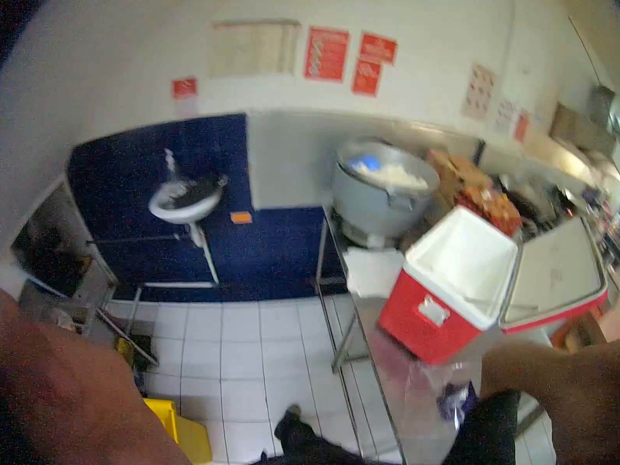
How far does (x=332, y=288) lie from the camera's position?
5.808ft

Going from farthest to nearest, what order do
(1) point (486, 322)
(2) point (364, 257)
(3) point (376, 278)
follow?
1. (2) point (364, 257)
2. (3) point (376, 278)
3. (1) point (486, 322)

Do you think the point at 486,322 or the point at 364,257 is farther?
the point at 364,257

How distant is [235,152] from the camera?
121.3cm

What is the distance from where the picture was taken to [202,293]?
1.83 m

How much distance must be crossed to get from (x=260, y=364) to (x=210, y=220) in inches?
40.42

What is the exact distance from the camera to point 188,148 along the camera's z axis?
1128 millimetres

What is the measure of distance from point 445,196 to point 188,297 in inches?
79.33

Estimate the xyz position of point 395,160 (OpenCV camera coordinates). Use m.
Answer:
(0.456, -0.391, 1.193)

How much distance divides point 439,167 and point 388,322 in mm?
855

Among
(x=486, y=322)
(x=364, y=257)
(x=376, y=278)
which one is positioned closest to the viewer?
(x=486, y=322)

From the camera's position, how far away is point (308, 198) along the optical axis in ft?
4.79

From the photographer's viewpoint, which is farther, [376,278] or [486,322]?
[376,278]

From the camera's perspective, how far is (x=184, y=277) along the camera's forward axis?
1690 millimetres

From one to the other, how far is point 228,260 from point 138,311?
0.97 m

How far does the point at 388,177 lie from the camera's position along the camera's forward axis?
1.09 meters

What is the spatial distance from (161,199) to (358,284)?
3.706ft

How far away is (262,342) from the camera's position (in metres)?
1.57

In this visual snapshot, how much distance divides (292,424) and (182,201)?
1339 millimetres

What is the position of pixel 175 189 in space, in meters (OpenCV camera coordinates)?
(-0.748, -0.231, 1.154)

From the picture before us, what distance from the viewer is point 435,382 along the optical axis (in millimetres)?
615

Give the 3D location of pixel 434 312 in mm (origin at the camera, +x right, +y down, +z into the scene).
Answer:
(325, 214, 548)
